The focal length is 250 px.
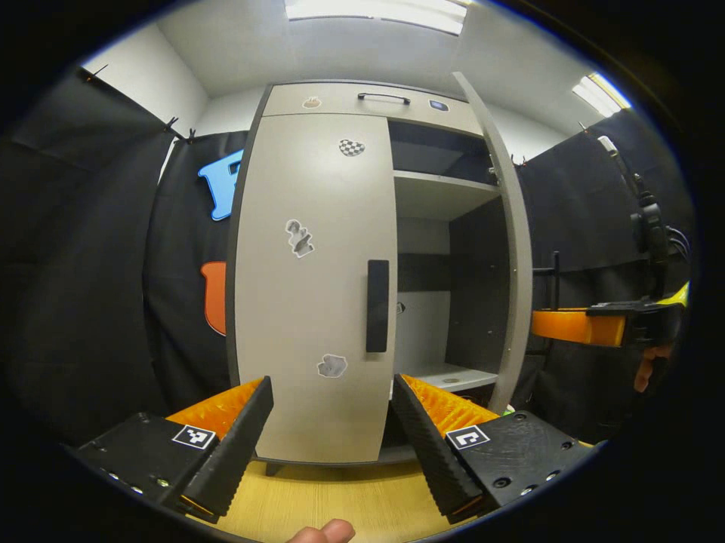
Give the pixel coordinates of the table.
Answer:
(326, 502)

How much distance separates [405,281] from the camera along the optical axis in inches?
26.54

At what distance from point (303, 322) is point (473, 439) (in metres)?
0.303

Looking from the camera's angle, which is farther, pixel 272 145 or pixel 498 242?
pixel 498 242

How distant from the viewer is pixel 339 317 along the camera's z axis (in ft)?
1.127

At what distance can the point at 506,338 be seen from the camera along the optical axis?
1.323ft

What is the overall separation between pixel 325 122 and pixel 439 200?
311mm

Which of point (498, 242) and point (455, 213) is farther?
point (455, 213)

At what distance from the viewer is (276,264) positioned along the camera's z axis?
335 millimetres

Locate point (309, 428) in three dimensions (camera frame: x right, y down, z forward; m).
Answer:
(-0.085, 0.310, 0.327)

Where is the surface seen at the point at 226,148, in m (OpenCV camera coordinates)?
(-0.550, -0.591, 0.769)

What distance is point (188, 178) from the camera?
0.699m

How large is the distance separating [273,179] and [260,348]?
0.300 meters

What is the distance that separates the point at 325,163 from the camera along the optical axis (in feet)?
1.170

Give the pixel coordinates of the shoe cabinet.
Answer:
(326, 102)

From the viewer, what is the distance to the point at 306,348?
0.334 metres

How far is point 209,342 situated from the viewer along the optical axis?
66.5cm

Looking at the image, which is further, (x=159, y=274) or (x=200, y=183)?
(x=200, y=183)

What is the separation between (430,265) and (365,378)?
1.454ft
